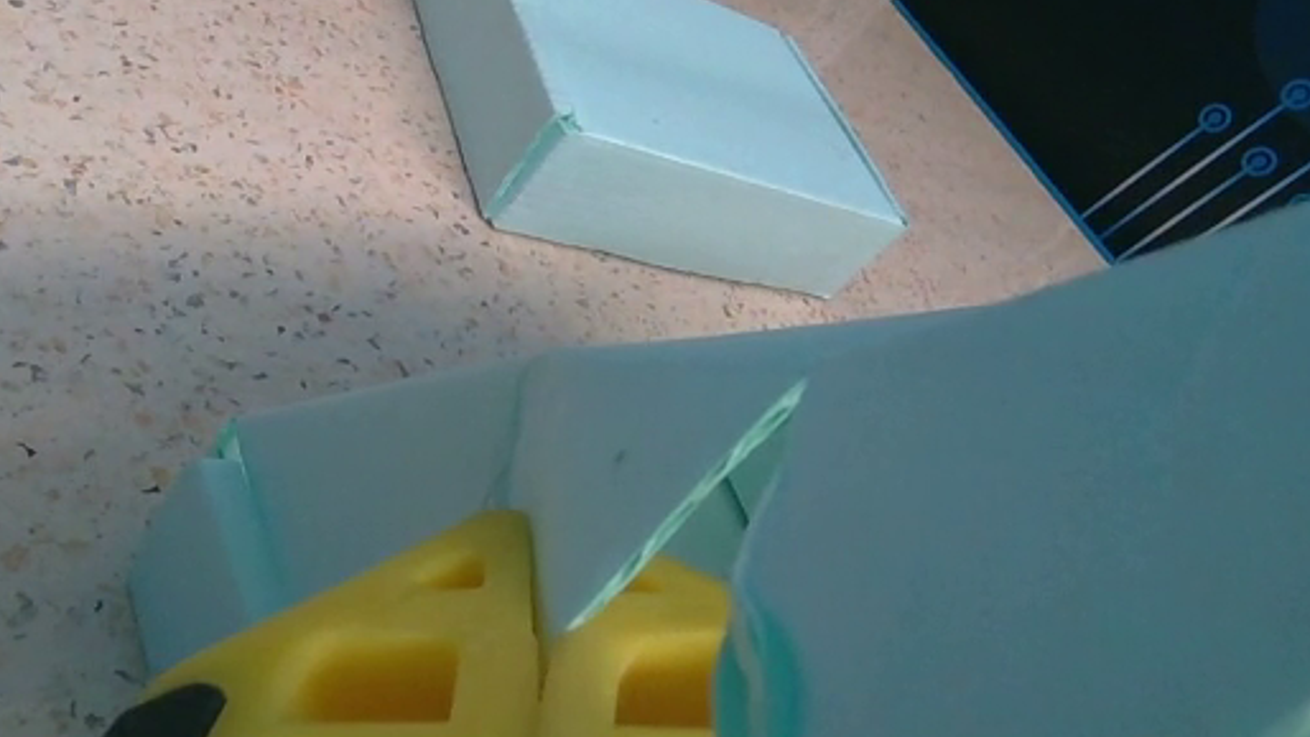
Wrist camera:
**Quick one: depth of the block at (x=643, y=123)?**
roughly 27.7cm

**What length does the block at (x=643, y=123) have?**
roughly 16.9cm

